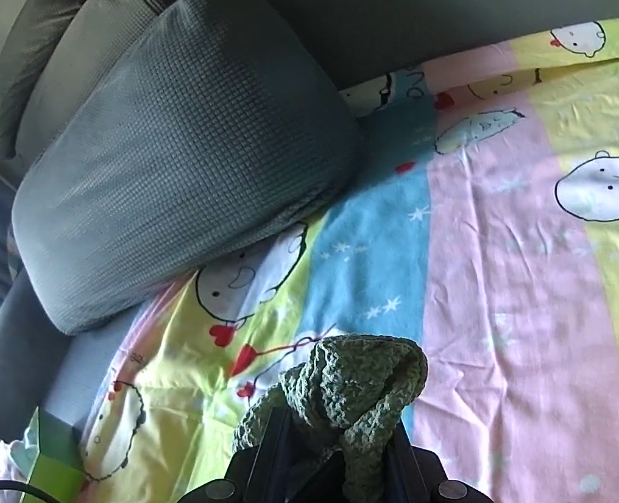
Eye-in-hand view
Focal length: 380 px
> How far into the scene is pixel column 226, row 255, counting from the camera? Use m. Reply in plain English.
The estimated depth of pixel column 226, row 255 from the camera is 0.498 metres.
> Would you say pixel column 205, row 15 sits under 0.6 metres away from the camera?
Yep.
